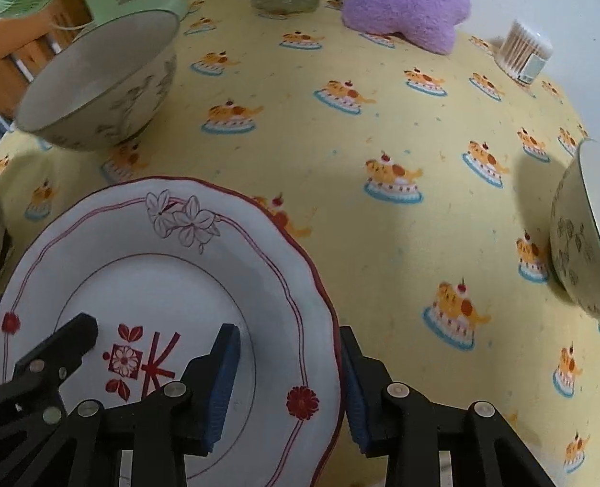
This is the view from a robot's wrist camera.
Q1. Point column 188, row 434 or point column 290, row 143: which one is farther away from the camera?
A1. point column 290, row 143

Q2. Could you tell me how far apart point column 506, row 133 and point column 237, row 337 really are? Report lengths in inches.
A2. around 10.2 inches

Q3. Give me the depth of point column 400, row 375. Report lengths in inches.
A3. around 5.2 inches

